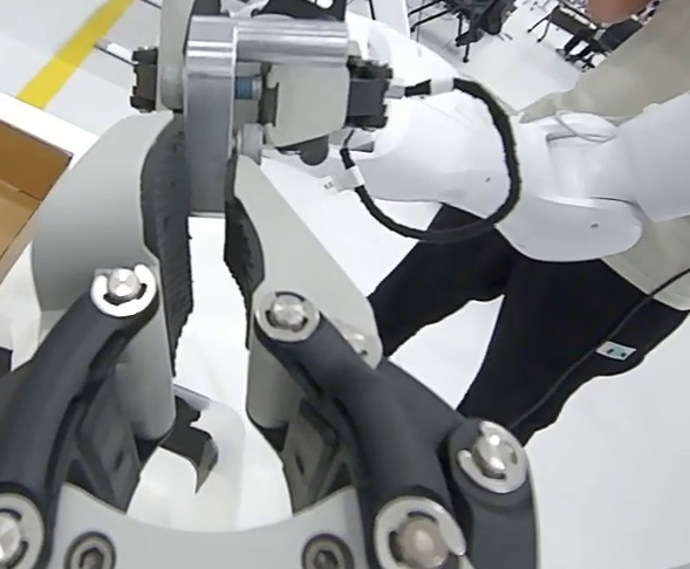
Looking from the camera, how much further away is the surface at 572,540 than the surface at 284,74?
Roughly 1.584m.
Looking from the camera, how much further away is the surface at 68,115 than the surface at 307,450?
Roughly 1.506m.
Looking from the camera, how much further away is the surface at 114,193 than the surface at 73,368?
Roughly 0.021m.
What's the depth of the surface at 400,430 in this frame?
Roughly 0.081m.
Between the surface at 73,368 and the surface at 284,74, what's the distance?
Roughly 0.095m.
